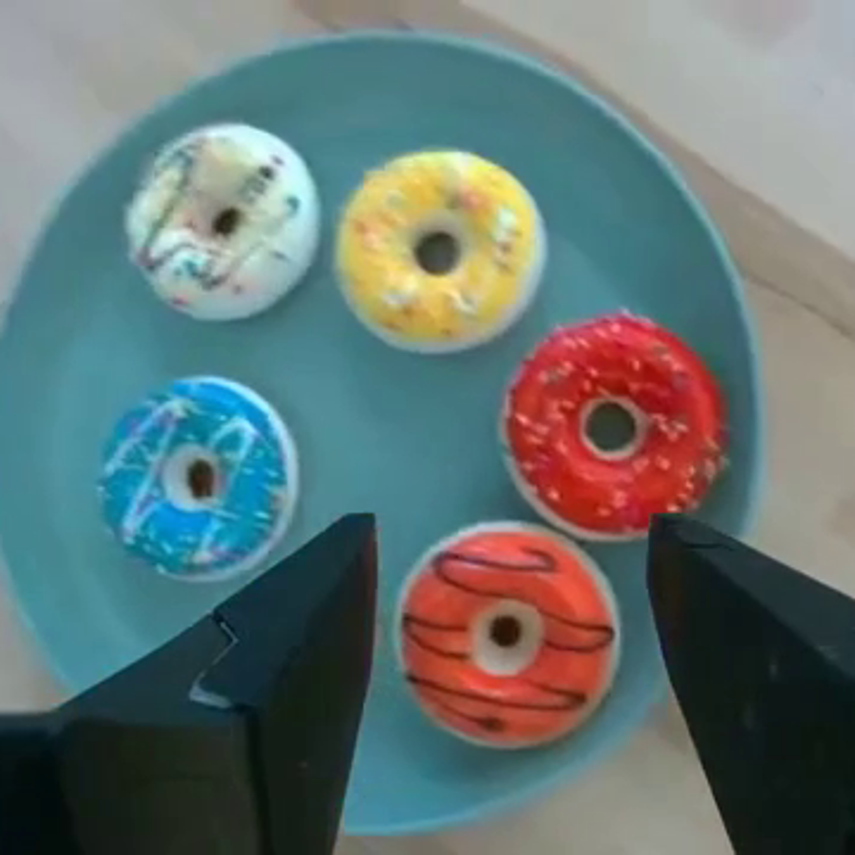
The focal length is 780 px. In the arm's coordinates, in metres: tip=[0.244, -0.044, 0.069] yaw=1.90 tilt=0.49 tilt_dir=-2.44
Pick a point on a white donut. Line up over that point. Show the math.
White donut: at (224, 219)
Going straight down, the gripper lands at: (556, 533)
Error right in the image ~ -0.079 m
Error up in the image ~ 0.075 m
Image right, in the arm's axes = (cos(yaw), sin(yaw)) = (cos(1.90), sin(1.90)) = (-0.323, 0.946)
Image up, in the arm's axes = (-sin(yaw), cos(yaw)) = (-0.946, -0.323)
Move = error right * image right + error up * image up = -0.079 * (-0.323, 0.946) + 0.075 * (-0.946, -0.323) = (-0.045, -0.099) m
Target = tip + move = (0.244, -0.044) + (-0.045, -0.099) = (0.199, -0.143) m
Length of the move = sqrt((-0.045)**2 + (-0.099)**2) = 0.109 m
Lined up already (within 0.02 m)? 0.109 >= 0.02, so no
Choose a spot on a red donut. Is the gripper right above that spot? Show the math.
Red donut: at (613, 426)
Going straight down, the gripper lands at: (556, 533)
Error right in the image ~ 0.013 m
Error up in the image ~ 0.024 m
Image right, in the arm's axes = (cos(yaw), sin(yaw)) = (cos(1.90), sin(1.90)) = (-0.323, 0.946)
Image up, in the arm's axes = (-sin(yaw), cos(yaw)) = (-0.946, -0.323)
Move = error right * image right + error up * image up = 0.013 * (-0.323, 0.946) + 0.024 * (-0.946, -0.323) = (-0.027, 0.005) m
Target = tip + move = (0.244, -0.044) + (-0.027, 0.005) = (0.217, -0.039) m
Length of the move = sqrt((-0.027)**2 + 0.005**2) = 0.027 m
Lined up (within 0.02 m)? 0.027 >= 0.02, so no
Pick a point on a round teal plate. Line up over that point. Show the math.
Round teal plate: at (55, 592)
Going straight down, the gripper lands at: (556, 533)
Error right in the image ~ -0.124 m
Error up in the image ~ -0.017 m
Image right, in the arm's axes = (cos(yaw), sin(yaw)) = (cos(1.90), sin(1.90)) = (-0.323, 0.946)
Image up, in the arm's axes = (-sin(yaw), cos(yaw)) = (-0.946, -0.323)
Move = error right * image right + error up * image up = -0.124 * (-0.323, 0.946) + (-0.017) * (-0.946, -0.323) = (0.056, -0.112) m
Target = tip + move = (0.244, -0.044) + (0.056, -0.112) = (0.300, -0.156) m
Length of the move = sqrt(0.056**2 + (-0.112)**2) = 0.125 m
Lined up already (within 0.02 m)? 0.125 >= 0.02, so no
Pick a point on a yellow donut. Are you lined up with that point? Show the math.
Yellow donut: at (440, 250)
Going straight down, the gripper lands at: (556, 533)
Error right in the image ~ -0.026 m
Error up in the image ~ 0.066 m
Image right, in the arm's axes = (cos(yaw), sin(yaw)) = (cos(1.90), sin(1.90)) = (-0.323, 0.946)
Image up, in the arm's axes = (-sin(yaw), cos(yaw)) = (-0.946, -0.323)
Move = error right * image right + error up * image up = -0.026 * (-0.323, 0.946) + 0.066 * (-0.946, -0.323) = (-0.054, -0.046) m
Target = tip + move = (0.244, -0.044) + (-0.054, -0.046) = (0.190, -0.090) m
Length of the move = sqrt((-0.054)**2 + (-0.046)**2) = 0.071 m
Lined up (within 0.02 m)? 0.071 >= 0.02, so no
